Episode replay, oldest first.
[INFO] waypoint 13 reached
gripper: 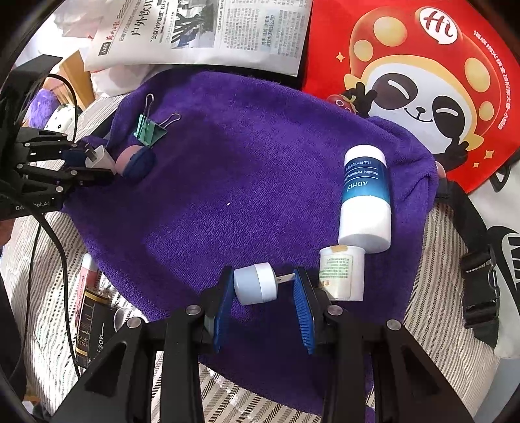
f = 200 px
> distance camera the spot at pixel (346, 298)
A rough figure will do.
About 9 cm
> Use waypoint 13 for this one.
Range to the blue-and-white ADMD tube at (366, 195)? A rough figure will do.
About 11 cm
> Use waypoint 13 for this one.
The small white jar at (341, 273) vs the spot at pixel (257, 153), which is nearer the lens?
The small white jar at (341, 273)
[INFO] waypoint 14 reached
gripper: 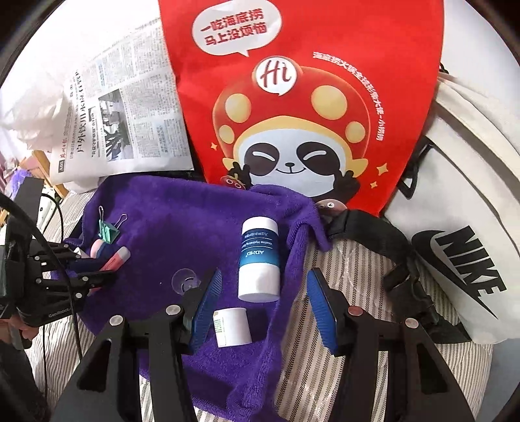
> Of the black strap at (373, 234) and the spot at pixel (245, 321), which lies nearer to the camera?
The spot at pixel (245, 321)
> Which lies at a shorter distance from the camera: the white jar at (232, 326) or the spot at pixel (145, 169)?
The white jar at (232, 326)
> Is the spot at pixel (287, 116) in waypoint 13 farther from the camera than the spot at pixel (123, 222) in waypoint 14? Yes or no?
No
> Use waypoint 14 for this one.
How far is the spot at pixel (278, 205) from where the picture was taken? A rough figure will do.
About 20 cm
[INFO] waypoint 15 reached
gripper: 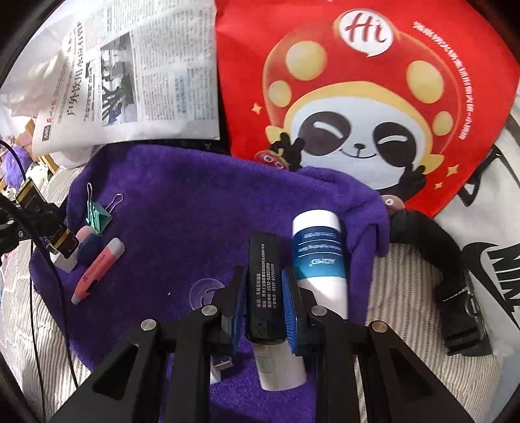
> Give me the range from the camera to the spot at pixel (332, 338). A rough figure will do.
About 6 cm
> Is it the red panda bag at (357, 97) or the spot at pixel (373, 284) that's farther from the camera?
The spot at pixel (373, 284)
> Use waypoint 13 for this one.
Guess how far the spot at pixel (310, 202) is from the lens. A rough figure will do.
About 14 cm
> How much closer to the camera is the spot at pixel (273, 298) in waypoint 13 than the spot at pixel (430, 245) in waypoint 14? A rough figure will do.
4 cm
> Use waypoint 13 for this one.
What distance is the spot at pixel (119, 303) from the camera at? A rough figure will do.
About 12 cm
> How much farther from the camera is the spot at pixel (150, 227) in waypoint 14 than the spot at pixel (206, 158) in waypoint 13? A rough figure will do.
7 cm
